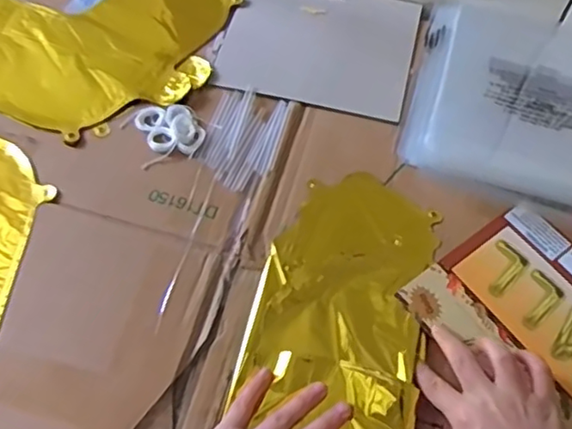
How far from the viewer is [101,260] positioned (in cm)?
55.4

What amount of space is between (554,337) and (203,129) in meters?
0.367

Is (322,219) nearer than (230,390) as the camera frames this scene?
No

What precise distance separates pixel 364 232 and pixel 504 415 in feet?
0.639

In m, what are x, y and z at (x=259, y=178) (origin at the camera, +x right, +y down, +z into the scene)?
(-0.025, -0.034, 0.590)

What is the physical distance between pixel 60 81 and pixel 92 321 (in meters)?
0.258

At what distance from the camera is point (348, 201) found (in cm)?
57.4

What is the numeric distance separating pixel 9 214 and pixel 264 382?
278mm

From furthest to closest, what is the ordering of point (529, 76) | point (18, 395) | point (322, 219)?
point (529, 76)
point (322, 219)
point (18, 395)

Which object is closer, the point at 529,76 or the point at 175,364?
the point at 175,364

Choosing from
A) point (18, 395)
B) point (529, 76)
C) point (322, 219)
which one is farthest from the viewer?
point (529, 76)

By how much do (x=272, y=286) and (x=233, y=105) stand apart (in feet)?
0.653

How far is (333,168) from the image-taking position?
1.936ft

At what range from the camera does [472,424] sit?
43.9 centimetres

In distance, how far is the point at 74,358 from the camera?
510mm

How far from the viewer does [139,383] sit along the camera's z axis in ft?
1.647

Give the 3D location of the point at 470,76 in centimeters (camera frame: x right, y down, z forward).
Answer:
(18.4, -13.9, 62.7)

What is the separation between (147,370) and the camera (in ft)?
1.662

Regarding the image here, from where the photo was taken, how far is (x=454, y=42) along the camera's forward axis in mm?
649

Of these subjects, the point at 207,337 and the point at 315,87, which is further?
the point at 315,87

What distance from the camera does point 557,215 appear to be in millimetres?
569

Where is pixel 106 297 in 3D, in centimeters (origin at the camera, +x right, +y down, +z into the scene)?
(-15.3, 7.1, 53.7)

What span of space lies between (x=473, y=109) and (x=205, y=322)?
1.070 ft
